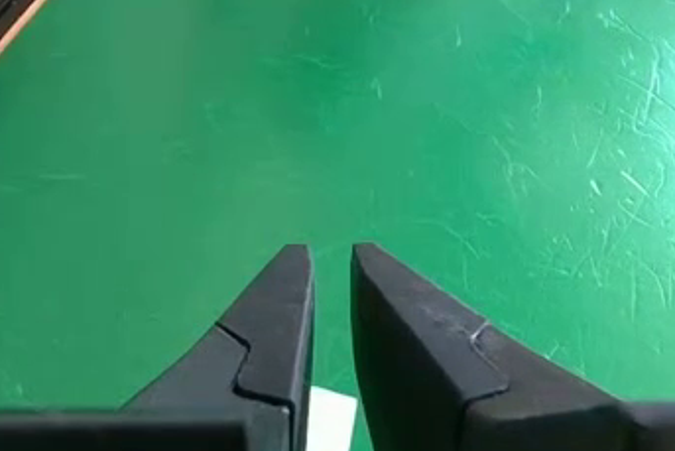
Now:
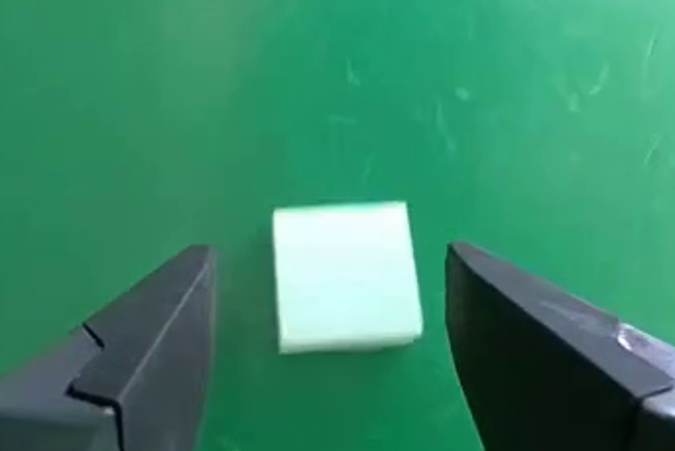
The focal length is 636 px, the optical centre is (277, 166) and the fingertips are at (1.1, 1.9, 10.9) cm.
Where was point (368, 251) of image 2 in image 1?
[333, 423]
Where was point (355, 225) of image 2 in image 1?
[332, 404]
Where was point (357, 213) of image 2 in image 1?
[336, 397]
